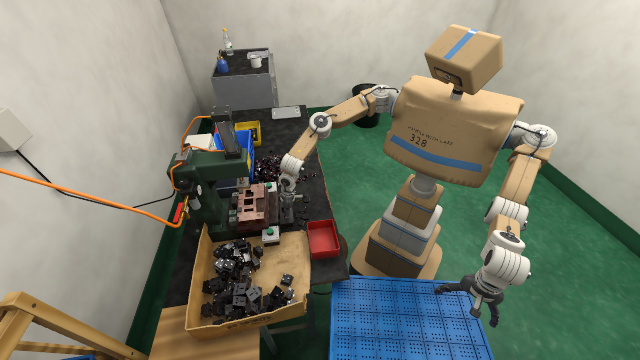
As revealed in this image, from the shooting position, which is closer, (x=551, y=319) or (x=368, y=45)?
(x=551, y=319)

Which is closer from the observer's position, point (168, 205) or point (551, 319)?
point (551, 319)

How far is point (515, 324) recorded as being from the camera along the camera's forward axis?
5.171ft

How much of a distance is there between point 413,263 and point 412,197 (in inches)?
15.79

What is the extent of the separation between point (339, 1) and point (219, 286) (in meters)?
2.801

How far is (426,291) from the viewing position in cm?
106.4

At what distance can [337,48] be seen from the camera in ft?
9.466

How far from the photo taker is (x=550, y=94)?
7.828 ft

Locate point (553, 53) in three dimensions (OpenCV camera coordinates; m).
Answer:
(2.127, -1.152, 2.318)

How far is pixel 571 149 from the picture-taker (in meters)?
2.264

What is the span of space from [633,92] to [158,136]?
11.657ft

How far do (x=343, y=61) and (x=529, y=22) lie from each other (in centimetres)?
185.6

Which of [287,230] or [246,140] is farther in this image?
[246,140]

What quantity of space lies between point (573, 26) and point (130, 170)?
3599 millimetres

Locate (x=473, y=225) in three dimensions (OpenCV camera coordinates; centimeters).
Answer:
(127.7, 37.8, 211.7)

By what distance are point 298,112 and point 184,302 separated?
145.3 cm

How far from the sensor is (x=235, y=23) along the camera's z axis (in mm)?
2569

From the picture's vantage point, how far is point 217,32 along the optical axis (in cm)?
259.7

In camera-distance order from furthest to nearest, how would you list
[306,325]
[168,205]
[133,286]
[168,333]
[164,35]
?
[164,35] > [168,205] > [133,286] > [306,325] > [168,333]

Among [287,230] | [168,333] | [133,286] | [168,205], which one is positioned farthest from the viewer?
[168,205]

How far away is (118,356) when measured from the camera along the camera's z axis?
2.852ft

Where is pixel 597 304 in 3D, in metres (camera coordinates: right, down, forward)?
(1.805, 0.810, 1.656)

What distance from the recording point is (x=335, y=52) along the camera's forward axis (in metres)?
2.911
